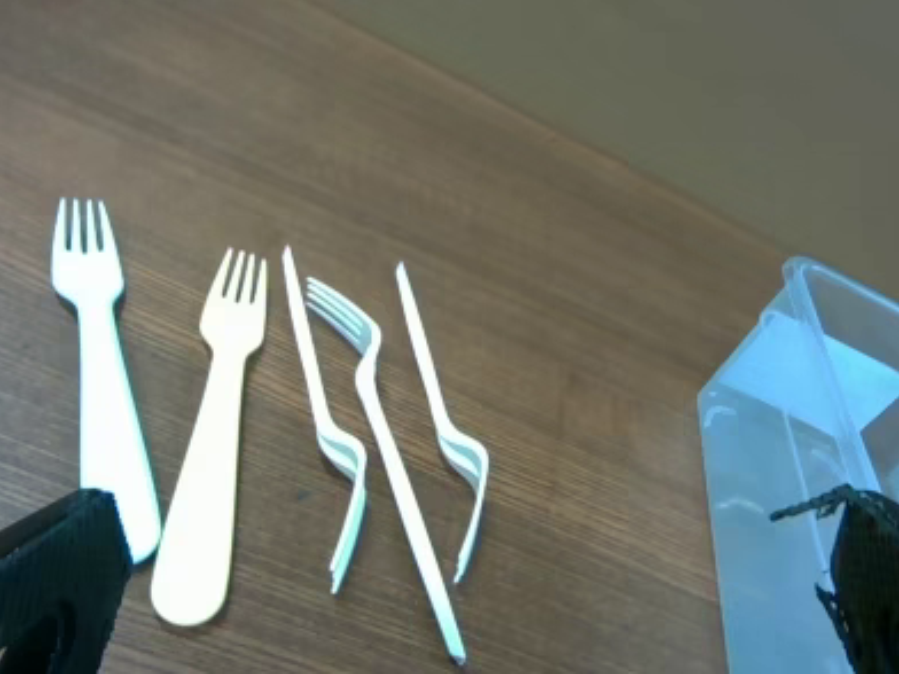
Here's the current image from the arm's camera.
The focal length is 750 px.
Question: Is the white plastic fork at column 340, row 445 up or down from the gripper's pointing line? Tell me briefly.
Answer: You'd move down.

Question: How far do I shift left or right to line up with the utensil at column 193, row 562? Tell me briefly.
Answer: My estimate is 91 mm left.

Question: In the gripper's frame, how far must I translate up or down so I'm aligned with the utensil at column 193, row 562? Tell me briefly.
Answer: Go 115 mm down.

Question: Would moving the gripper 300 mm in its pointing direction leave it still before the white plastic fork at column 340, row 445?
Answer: No

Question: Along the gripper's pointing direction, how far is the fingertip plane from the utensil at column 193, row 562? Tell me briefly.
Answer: Roughly 97 mm.

